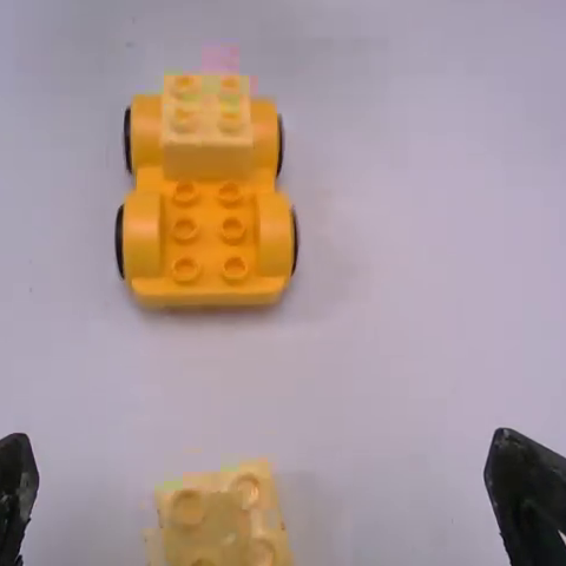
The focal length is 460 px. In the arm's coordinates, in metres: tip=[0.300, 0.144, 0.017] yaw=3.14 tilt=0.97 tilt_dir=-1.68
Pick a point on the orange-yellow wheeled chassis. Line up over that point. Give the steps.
Orange-yellow wheeled chassis: at (209, 242)
Where the gripper would land: (243, 481)
Gap right in the picture ≈ -0.013 m
Gap up in the picture ≈ 0.076 m
Picture right, in the arm's axes = (cos(yaw), sin(yaw)) = (cos(3.14), sin(3.14)) = (-1.000, 0.002)
Picture up, in the arm's axes = (-sin(yaw), cos(yaw)) = (-0.002, -1.000)
Move = gap right × picture right + gap up × picture up = -0.013 × (-1.000, 0.002) + 0.076 × (-0.002, -1.000) = (0.013, -0.076) m
Target = tip + move = (0.300, 0.144) + (0.013, -0.076) = (0.313, 0.068) m
Distance to move = √(0.013² + (-0.076)²) = 0.077 m
Lined up before the move (within 0.02 m)? 0.077 ≥ 0.02, so no
